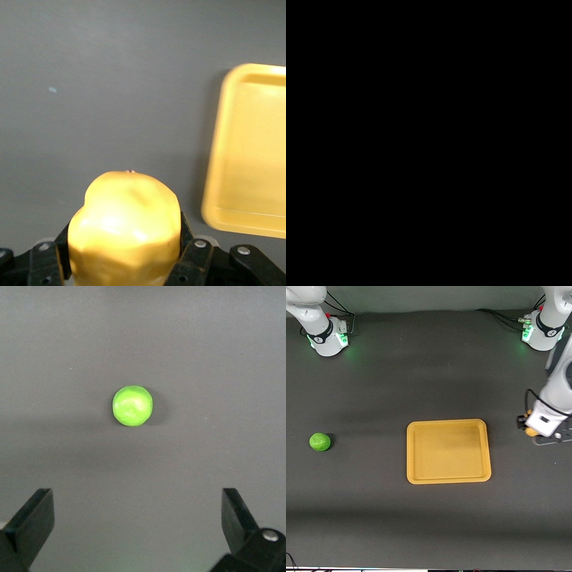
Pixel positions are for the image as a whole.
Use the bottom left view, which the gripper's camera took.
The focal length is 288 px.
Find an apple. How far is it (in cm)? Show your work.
Position in the image: (133, 406)
Edges: (112, 406), (153, 406)
Size in the image = 153 − 112 = 41 px
Physical size ≈ 7.7 cm
Depth = focal length × physical size ÷ size in the image = 288 × 7.7 ÷ 41 = 54.1 cm
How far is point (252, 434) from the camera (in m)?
0.61
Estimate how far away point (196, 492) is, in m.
0.64
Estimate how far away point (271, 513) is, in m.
0.64
